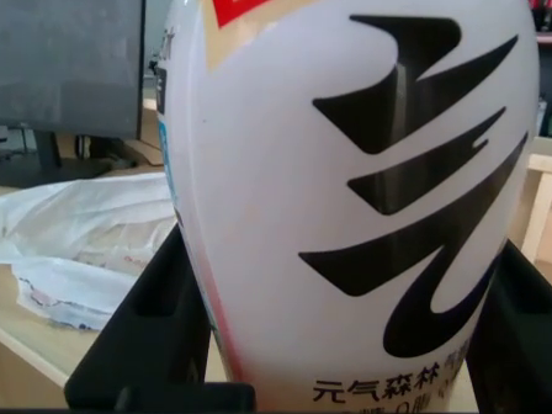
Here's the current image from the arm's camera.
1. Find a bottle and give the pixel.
(351, 198)
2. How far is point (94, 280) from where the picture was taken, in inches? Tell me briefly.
The camera is 17.5 inches from point (94, 280).
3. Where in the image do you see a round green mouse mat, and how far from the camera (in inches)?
I can't tell, because I don't see any round green mouse mat.
